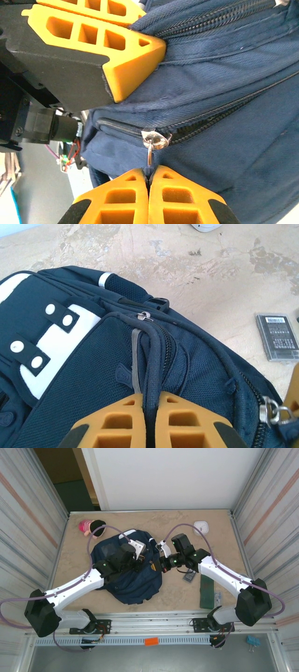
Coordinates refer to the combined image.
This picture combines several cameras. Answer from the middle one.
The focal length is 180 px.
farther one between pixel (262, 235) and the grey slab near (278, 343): Pixel (262, 235).
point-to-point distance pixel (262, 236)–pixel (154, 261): 28.8 cm.
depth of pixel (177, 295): 35.7 cm.
